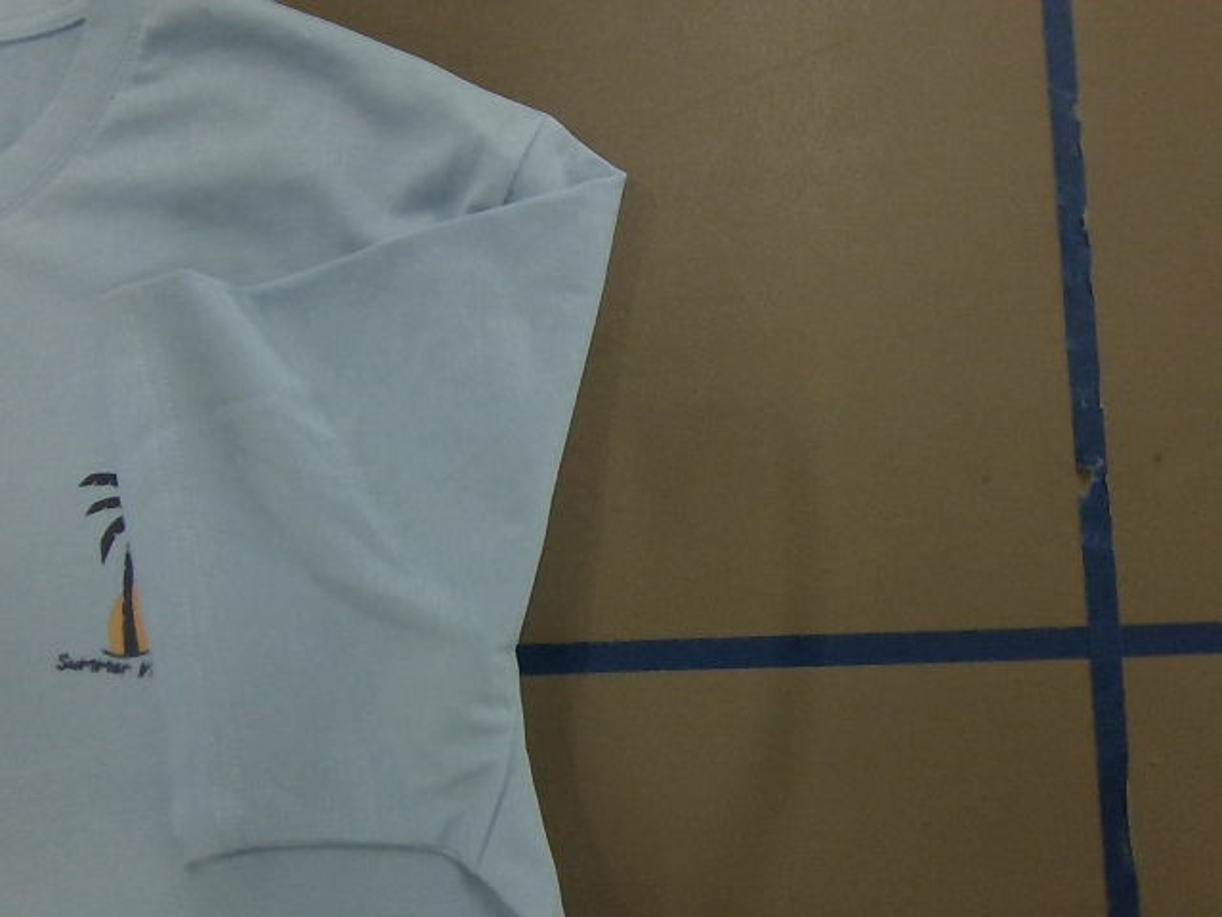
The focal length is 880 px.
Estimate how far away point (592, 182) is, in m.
0.287
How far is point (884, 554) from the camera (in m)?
0.277
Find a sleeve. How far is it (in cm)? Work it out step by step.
Position in the image: (340, 430)
Edge pixels: (362, 250), (371, 849)
Apparent size = sqrt((371 - 362)^2 + (849 - 250)^2) = 599 px
True size ≈ 18.7 cm
Distance = focal length * true size / apparent size = 880 * 18.7 / 599 = 27.5 cm
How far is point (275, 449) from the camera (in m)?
0.277
